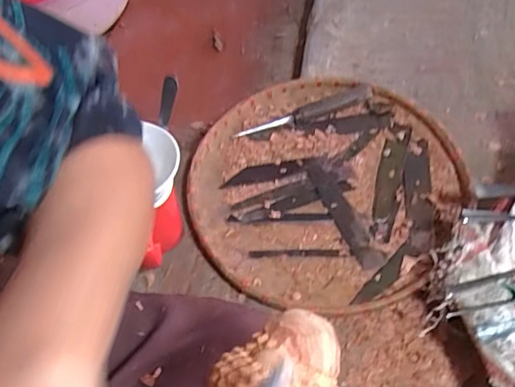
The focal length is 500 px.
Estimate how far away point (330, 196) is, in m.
0.55
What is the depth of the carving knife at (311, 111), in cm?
61.5
